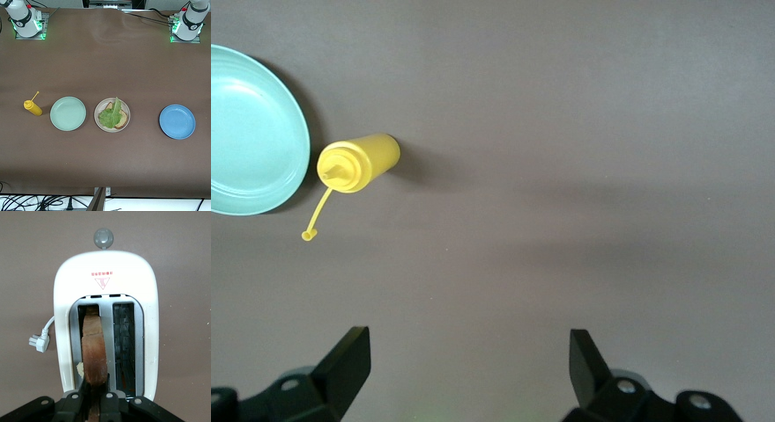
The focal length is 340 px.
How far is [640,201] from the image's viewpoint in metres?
0.479

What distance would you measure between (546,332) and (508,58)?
40.0 centimetres

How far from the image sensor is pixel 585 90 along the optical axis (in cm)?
43.1

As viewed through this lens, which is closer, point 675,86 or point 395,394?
point 675,86

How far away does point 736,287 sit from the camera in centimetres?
52.8

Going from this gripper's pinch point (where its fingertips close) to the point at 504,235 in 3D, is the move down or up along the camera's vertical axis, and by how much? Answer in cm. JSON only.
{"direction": "up", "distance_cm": 2.8}

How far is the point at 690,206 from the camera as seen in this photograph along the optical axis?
1.589 feet

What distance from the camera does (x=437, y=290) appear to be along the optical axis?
19.88 inches

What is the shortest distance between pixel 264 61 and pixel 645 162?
0.496 m

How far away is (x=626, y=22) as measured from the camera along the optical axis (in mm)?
410

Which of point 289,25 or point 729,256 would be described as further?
point 729,256

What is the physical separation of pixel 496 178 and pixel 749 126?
1.141 ft

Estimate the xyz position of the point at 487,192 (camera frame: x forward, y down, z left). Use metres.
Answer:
(0.464, -0.028, 0.011)

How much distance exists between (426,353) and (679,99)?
51.9cm

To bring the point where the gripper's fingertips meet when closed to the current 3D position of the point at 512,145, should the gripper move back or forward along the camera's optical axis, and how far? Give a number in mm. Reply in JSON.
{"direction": "forward", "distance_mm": 283}

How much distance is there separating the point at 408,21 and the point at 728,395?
77.3cm

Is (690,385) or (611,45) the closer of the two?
(611,45)

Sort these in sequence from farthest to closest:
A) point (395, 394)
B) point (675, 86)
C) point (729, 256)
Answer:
point (395, 394) → point (729, 256) → point (675, 86)

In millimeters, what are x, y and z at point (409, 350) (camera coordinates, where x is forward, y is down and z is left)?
(534, 217, 135)

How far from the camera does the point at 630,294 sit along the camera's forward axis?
20.57 inches

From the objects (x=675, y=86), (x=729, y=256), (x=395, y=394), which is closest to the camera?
(x=675, y=86)

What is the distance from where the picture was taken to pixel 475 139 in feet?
1.449

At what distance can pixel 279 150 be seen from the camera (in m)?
0.428

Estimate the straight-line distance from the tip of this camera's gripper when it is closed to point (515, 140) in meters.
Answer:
0.322

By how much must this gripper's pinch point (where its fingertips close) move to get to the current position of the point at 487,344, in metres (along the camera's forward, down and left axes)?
(0.373, 0.149, 0.002)

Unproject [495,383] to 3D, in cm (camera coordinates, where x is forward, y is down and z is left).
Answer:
(56.1, 28.4, 0.0)

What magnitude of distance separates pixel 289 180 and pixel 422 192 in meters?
0.170
